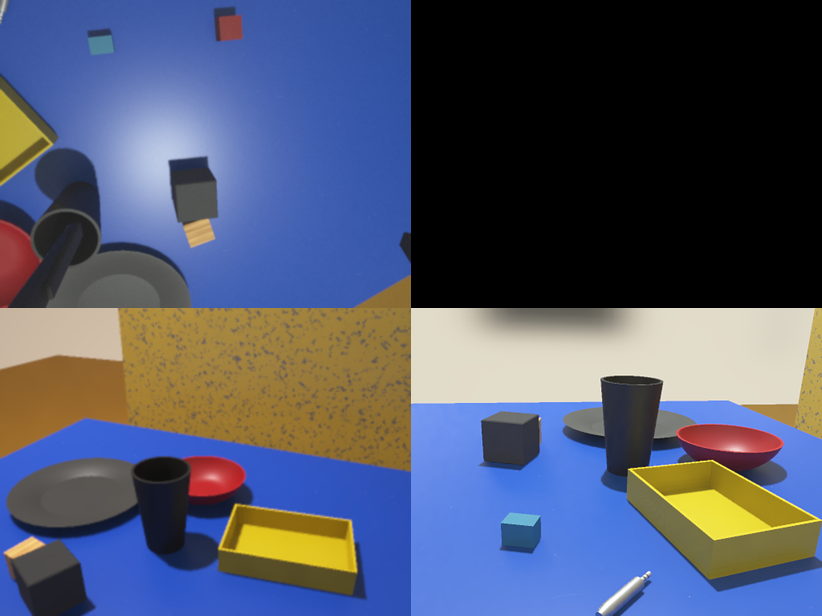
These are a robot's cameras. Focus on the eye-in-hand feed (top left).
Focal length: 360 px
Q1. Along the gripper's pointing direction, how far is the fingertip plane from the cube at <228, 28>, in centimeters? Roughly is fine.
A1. about 33 centimeters

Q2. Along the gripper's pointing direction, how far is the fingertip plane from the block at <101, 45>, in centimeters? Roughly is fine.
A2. about 31 centimeters

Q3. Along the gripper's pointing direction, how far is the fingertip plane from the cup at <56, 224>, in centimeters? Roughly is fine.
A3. about 23 centimeters

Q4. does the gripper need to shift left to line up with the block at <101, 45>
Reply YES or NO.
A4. YES

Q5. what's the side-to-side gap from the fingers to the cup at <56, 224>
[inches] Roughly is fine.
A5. 7 inches left

